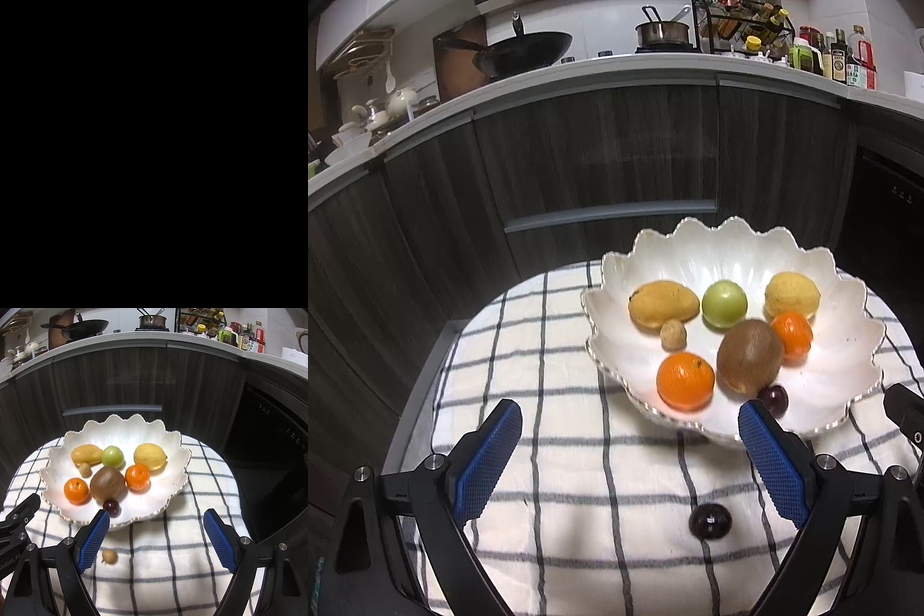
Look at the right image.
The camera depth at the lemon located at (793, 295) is 9.8 inches.
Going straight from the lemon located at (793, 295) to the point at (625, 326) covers 6.8 inches.
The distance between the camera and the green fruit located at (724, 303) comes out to 10.6 inches.
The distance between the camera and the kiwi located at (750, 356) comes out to 8.2 inches.
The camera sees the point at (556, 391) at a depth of 10.6 inches.
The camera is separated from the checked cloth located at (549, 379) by 11.0 inches.
